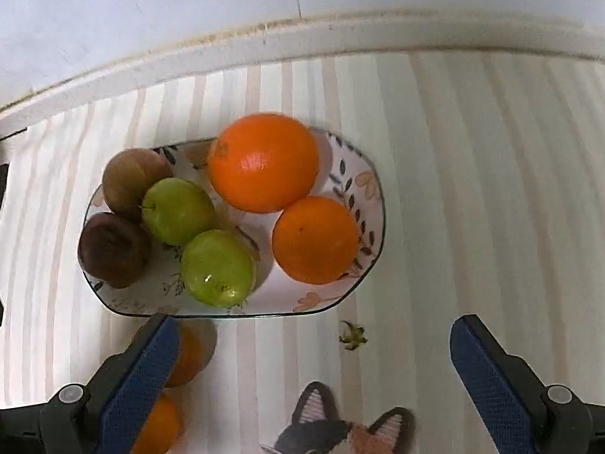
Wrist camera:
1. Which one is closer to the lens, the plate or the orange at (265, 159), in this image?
orange
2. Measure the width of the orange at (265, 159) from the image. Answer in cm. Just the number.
8.2
